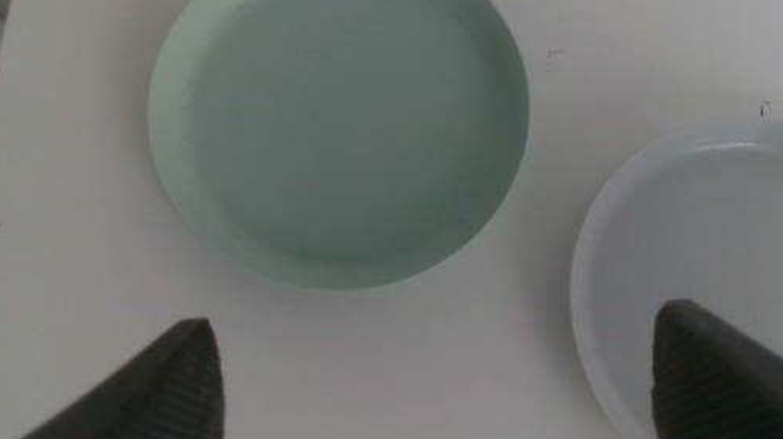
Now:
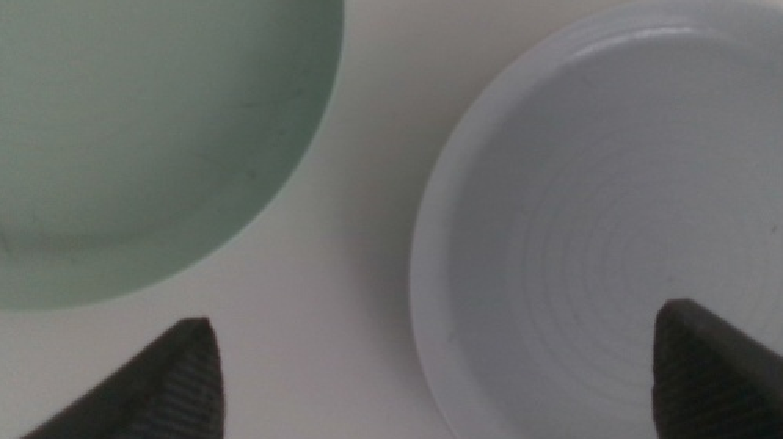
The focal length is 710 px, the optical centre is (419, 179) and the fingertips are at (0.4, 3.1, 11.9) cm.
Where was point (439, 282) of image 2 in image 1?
[588, 308]
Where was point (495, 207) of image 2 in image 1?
[624, 257]
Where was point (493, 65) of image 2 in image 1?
[618, 161]
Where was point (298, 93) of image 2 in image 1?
[493, 171]
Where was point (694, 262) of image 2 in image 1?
[770, 308]
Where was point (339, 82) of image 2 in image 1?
[524, 162]
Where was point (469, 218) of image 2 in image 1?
[607, 264]
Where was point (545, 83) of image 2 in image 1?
[654, 175]
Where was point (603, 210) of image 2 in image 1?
[700, 266]
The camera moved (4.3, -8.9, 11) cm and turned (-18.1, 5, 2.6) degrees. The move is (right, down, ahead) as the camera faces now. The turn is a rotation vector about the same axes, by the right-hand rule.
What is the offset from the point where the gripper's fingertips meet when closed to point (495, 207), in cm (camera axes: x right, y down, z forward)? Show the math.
In image 1: (624, 257)
Lens distortion: small
Corrected for the turn = (624, 257) rotated by (18.1, -5, -2.6) degrees = (559, 23)
Parallax in y = 23 - 207 = -184 px
Pixels from centre = 23 - 179 = -156 px
Depth = (focal length × move down - pixels from centre × move ahead) / parallax = (710 × (-8.9) - (-156) × 11) / (-184) = (-6319 - (-1716)) / (-184) = -4603 / (-184) = 25.0 cm
Right of the camera = (x - centre x) × depth / focal length = (495 - 419) × 25.0 / 710 = 2.7 cm
Down from the camera = (y - centre y) × depth / focal length = (207 - 179) × 25.0 / 710 = 1.0 cm
From the fingertips = (right, down, depth) - fingertips = (2.7, 1.0, 25.0) - (0.4, 3.1, 11.9) = (2.3, -2.1, 13.1) cm
If I closed now, would that point be between the fingertips? no
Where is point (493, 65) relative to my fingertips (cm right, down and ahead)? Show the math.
In image 1: (618, 161)
Lens distortion: small
Corrected for the turn = (618, 161) rotated by (18.1, -5, -2.6) degrees = (556, -79)
Parallax in y = -79 - 65 = -144 px
Pixels from centre = -79 - 179 = -258 px
Depth = (focal length × move down - pixels from centre × move ahead) / parallax = (710 × (-8.9) - (-258) × 11) / (-144) = (-6319 - (-2838)) / (-144) = -3481 / (-144) = 24.2 cm
Right of the camera = (x - centre x) × depth / focal length = (493 - 419) × 24.2 / 710 = 2.5 cm
Down from the camera = (y - centre y) × depth / focal length = (65 - 179) × 24.2 / 710 = -3.9 cm
From the fingertips = (right, down, depth) - fingertips = (2.5, -3.9, 24.2) - (0.4, 3.1, 11.9) = (2.1, -7.0, 12.3) cm
If I closed now, would that point be between the fingertips? no
